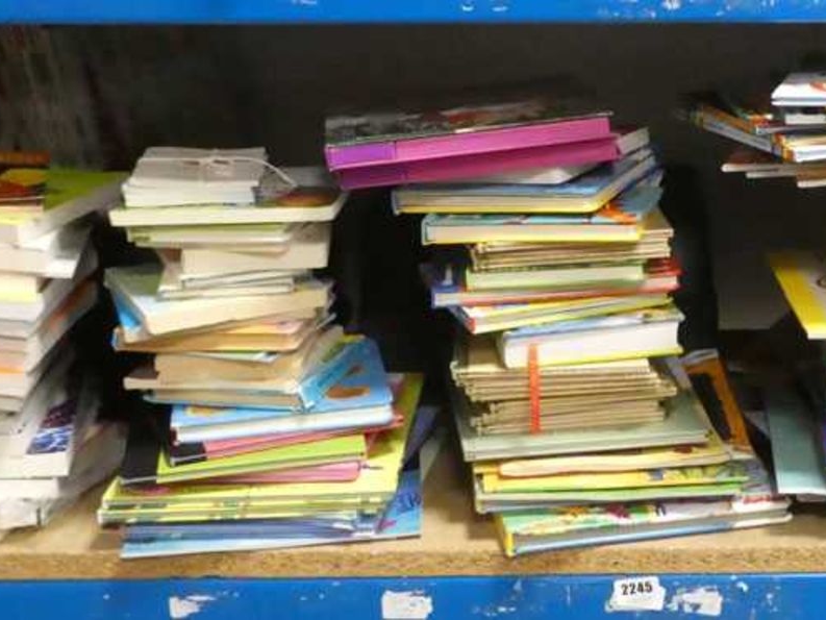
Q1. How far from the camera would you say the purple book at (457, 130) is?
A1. ~2001 mm

